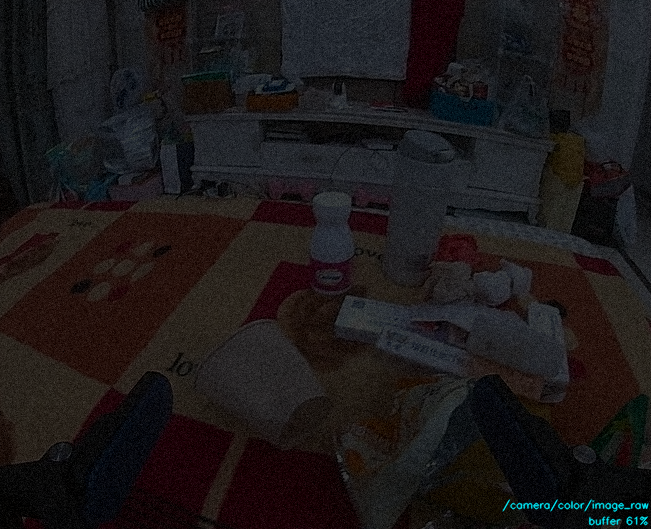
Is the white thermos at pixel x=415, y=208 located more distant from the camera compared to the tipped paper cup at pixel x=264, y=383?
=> Yes
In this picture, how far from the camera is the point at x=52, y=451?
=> 0.058m
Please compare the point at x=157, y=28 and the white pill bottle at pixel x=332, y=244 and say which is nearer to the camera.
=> The white pill bottle at pixel x=332, y=244
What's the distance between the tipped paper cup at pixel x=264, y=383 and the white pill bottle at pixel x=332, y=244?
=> 0.179m
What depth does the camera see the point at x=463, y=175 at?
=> 1.692m
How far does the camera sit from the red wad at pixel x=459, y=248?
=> 0.416m
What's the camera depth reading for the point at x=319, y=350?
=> 0.328m
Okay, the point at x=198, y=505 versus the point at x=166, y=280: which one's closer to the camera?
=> The point at x=198, y=505
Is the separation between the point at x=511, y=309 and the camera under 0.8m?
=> Yes
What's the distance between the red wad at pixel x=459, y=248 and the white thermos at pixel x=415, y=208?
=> 0.090m
